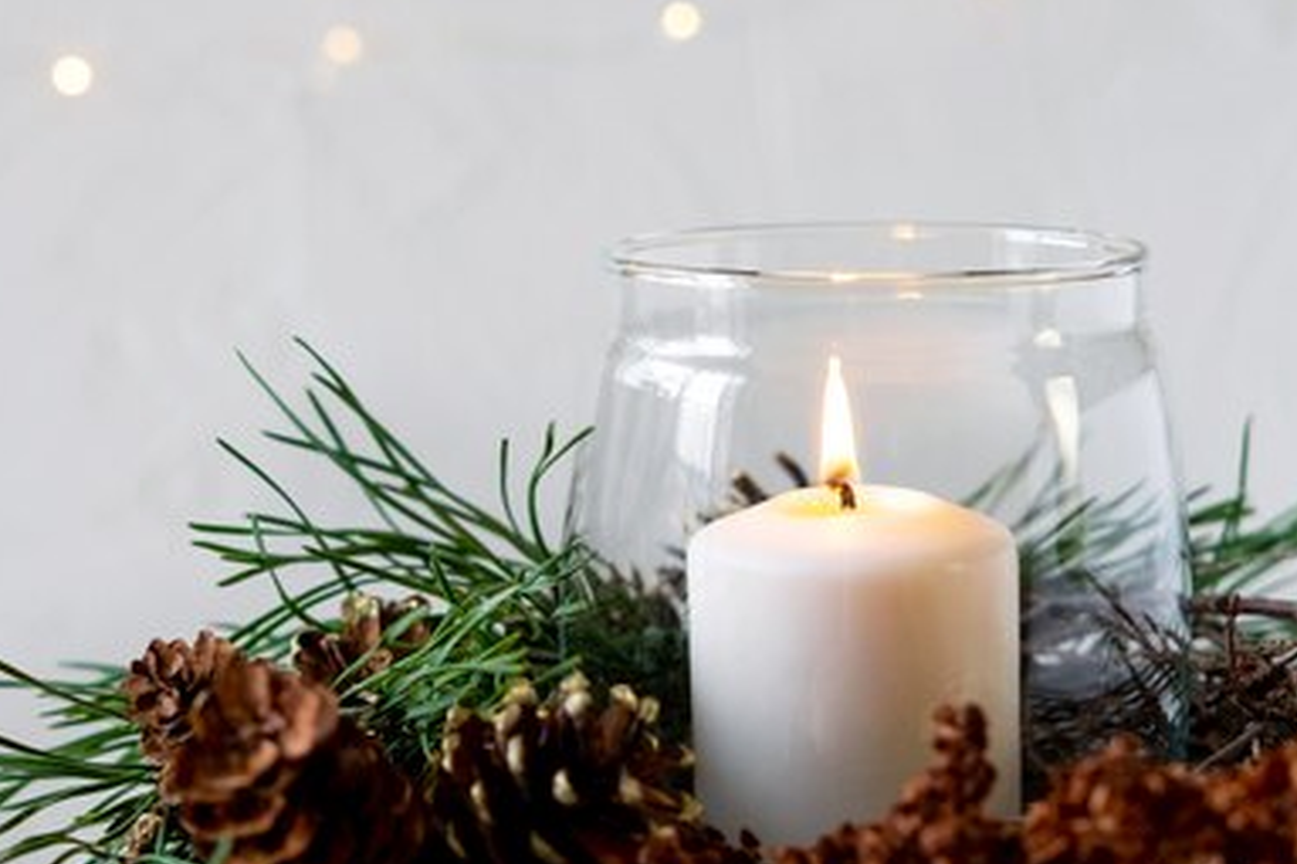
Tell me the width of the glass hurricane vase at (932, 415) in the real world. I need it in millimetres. about 137 millimetres
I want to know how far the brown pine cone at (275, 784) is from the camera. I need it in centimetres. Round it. about 81 centimetres
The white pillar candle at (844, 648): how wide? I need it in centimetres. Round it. about 8 centimetres
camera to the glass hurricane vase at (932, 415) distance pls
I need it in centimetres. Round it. about 88 centimetres
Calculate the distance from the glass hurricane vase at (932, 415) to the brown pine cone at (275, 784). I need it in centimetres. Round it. about 17 centimetres
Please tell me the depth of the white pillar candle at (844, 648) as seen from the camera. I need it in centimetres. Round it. about 86 centimetres
